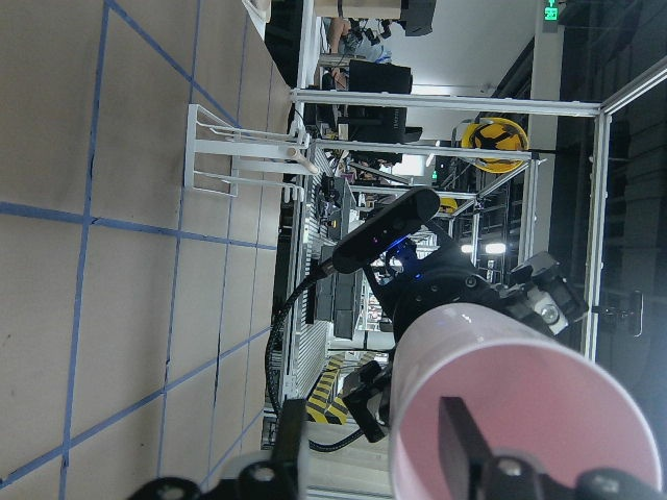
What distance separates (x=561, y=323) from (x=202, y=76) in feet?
2.362

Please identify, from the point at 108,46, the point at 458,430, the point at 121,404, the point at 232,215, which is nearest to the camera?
the point at 458,430

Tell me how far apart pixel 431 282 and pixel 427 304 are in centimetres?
1.4

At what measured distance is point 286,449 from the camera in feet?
0.407

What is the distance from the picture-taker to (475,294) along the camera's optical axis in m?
0.280

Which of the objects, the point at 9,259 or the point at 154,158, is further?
the point at 154,158

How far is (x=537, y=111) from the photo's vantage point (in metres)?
1.453

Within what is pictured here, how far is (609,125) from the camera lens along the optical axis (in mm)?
1349

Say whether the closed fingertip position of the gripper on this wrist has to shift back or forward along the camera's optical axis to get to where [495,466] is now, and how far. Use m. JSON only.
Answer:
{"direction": "back", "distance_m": 0.047}

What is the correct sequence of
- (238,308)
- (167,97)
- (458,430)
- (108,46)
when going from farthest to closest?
(238,308) > (167,97) > (108,46) > (458,430)

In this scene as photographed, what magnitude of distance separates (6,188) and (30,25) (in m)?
0.141

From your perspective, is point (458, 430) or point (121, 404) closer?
point (458, 430)

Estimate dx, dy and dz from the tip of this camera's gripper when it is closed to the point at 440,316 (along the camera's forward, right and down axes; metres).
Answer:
(0.056, 0.034, -0.029)

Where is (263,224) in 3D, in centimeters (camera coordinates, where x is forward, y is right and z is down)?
(126.2, -19.1, -7.2)

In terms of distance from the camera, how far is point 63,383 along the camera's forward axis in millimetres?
495

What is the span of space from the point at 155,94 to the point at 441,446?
0.612 meters

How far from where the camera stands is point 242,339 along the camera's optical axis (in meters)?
1.147

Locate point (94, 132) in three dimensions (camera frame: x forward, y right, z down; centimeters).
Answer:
(51.1, -25.6, -12.6)

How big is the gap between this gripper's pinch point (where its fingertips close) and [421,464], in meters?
0.045

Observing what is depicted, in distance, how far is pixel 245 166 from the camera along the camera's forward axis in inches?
38.87

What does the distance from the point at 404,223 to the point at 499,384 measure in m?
0.143

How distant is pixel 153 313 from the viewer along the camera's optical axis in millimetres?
686

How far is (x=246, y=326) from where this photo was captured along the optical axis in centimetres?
118.0

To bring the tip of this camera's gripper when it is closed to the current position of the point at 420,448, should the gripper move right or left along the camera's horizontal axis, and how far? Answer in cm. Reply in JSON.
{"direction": "right", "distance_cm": 2.2}

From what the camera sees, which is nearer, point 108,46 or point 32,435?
point 32,435

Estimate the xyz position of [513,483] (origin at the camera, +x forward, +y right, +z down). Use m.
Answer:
(0.106, 0.039, 0.051)

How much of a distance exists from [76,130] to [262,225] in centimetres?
77.3
